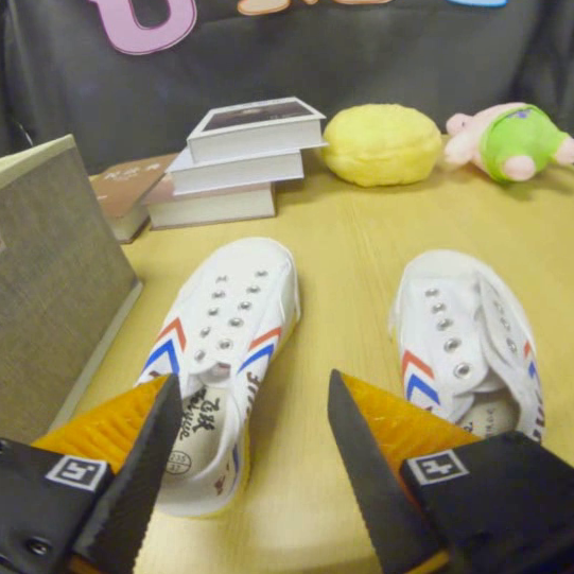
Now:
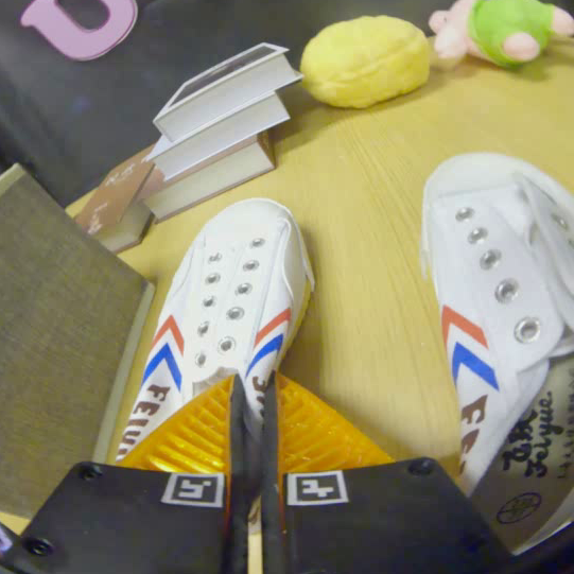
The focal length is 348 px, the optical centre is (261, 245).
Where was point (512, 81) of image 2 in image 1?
[499, 195]
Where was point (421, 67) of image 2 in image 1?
[427, 165]
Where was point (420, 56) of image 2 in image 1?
[430, 155]
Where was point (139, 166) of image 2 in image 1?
[144, 171]
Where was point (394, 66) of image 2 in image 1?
[405, 158]
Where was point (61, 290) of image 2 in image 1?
[71, 264]
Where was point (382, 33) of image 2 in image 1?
[407, 126]
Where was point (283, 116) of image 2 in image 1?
[299, 173]
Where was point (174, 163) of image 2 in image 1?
[188, 183]
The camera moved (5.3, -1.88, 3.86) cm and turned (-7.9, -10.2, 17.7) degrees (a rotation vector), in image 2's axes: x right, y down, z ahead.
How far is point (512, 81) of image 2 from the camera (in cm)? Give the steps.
Same point in image 1: (499, 195)
Lens distortion: too large to triangulate
Estimated depth ~ 27.4 cm
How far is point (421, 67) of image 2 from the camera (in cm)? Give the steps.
Same point in image 1: (427, 165)
Lens distortion: too large to triangulate
Estimated depth ~ 31.9 cm
